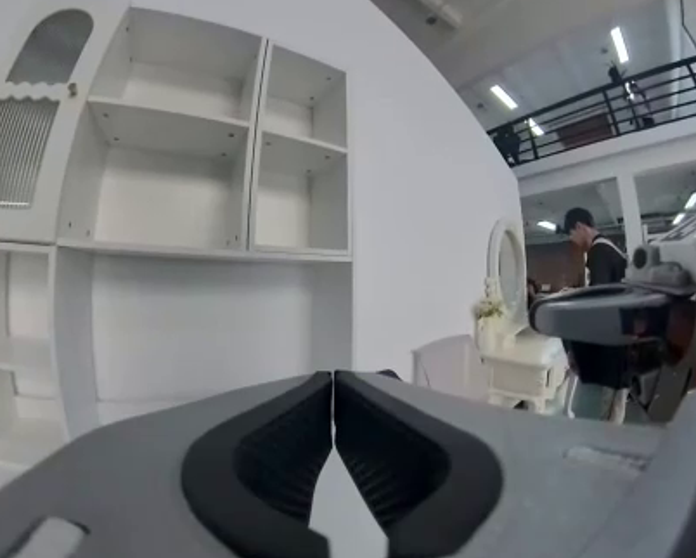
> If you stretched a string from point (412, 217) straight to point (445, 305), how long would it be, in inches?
20.3 in.
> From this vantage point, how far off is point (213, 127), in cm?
54.2 cm.
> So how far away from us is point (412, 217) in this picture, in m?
1.237 m.
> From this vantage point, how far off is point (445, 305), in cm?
138.2 cm.
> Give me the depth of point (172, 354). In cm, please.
68.6 cm.
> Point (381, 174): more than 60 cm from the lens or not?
Yes.
